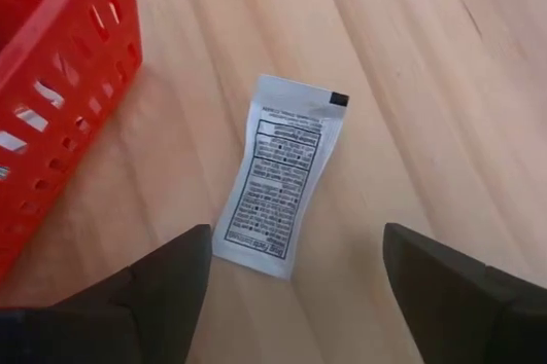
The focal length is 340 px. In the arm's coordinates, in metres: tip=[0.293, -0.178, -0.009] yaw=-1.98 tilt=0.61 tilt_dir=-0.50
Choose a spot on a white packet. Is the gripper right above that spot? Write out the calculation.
White packet: pixel (279, 179)
Spot straight below the gripper: (299, 238)
Gap right in the picture ≈ -0.007 m
Gap up in the picture ≈ 0.020 m
Picture right, in the arm's axes = (cos(yaw), sin(yaw)) = (cos(-1.98), sin(-1.98)) = (-0.398, -0.917)
Picture up, in the arm's axes = (-sin(yaw), cos(yaw)) = (0.917, -0.398)
Move = gap right * picture right + gap up * picture up = -0.007 * (-0.398, -0.917) + 0.020 * (0.917, -0.398) = (0.021, -0.002) m
Goal = tip + move = (0.293, -0.178) + (0.021, -0.002) = (0.314, -0.180) m
Distance to move = sqrt(0.021^2 + (-0.002)^2) = 0.021 m
Lined up (within 0.02 m)? 0.021 >= 0.02, so no
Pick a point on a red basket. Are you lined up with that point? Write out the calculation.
Red basket: pixel (25, 116)
Spot straight below the gripper: (299, 238)
Gap right in the picture ≈ -0.066 m
Gap up in the picture ≈ 0.022 m
Picture right, in the arm's axes = (cos(yaw), sin(yaw)) = (cos(-1.98), sin(-1.98)) = (-0.398, -0.917)
Picture up, in the arm's axes = (-sin(yaw), cos(yaw)) = (0.917, -0.398)
Move = gap right * picture right + gap up * picture up = -0.066 * (-0.398, -0.917) + 0.022 * (0.917, -0.398) = (0.046, 0.052) m
Goal = tip + move = (0.293, -0.178) + (0.046, 0.052) = (0.339, -0.126) m
Distance to move = sqrt(0.046^2 + 0.052^2) = 0.069 m
Lined up (within 0.02 m)? 0.069 >= 0.02, so no
